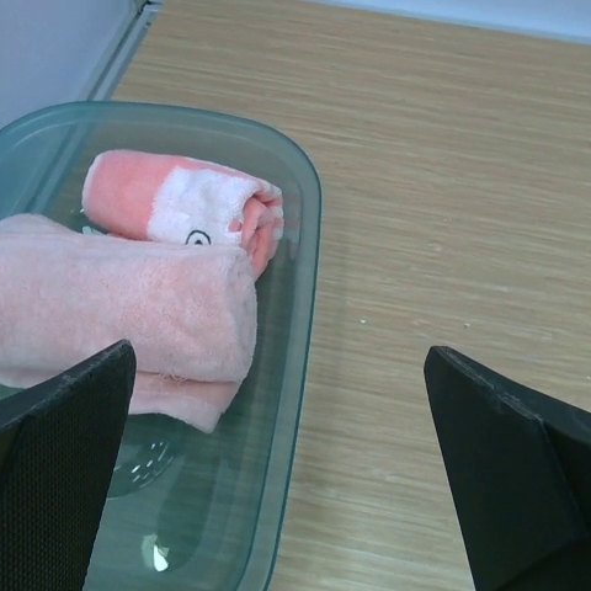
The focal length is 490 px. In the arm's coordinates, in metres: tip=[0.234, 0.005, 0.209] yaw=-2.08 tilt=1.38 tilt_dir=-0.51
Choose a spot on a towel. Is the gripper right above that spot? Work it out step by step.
Towel: at (179, 200)
Going straight down, the gripper lands at: (284, 444)
Error right in the picture ~ -0.078 m
Error up in the picture ~ 0.176 m
Picture right, in the arm's axes = (cos(yaw), sin(yaw)) = (cos(-2.08), sin(-2.08)) = (-0.487, -0.873)
Picture up, in the arm's axes = (-sin(yaw), cos(yaw)) = (0.873, -0.487)
Move = error right * picture right + error up * picture up = -0.078 * (-0.487, -0.873) + 0.176 * (0.873, -0.487) = (0.192, -0.018) m
Goal = tip + move = (0.234, 0.005) + (0.192, -0.018) = (0.426, -0.013) m
Length of the move = sqrt(0.192**2 + (-0.018)**2) = 0.193 m
Lined up (within 0.02 m)? 0.193 >= 0.02, so no
